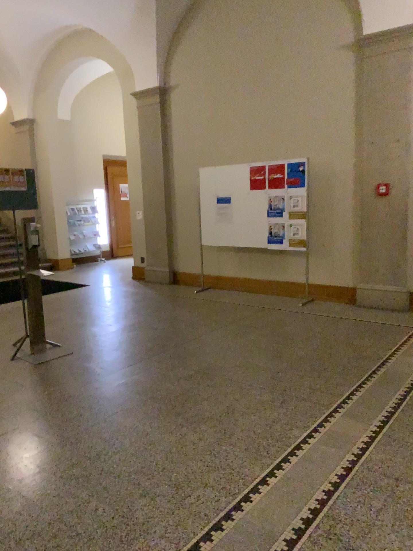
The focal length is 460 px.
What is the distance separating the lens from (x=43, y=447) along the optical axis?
275 centimetres

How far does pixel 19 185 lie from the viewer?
450cm

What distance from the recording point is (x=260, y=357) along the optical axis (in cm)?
414

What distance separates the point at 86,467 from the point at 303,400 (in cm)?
155

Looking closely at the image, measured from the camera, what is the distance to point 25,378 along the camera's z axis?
12.6 feet

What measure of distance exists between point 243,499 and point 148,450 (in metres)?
0.70

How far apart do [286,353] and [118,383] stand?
1.55 metres

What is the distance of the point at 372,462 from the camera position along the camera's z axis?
2.47 metres

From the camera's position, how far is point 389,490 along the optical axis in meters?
2.25

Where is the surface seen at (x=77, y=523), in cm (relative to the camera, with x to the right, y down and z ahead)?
(-59, 116, 210)

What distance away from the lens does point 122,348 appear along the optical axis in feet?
14.8

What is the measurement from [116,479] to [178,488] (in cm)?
34

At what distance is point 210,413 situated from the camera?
313 cm

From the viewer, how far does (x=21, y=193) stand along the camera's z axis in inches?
178

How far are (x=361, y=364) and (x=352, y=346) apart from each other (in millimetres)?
423

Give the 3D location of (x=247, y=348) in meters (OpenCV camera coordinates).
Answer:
(0.40, 0.76, 4.39)

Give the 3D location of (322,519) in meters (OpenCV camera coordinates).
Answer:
(0.53, 1.13, 2.07)

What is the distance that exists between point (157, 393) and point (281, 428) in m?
1.03
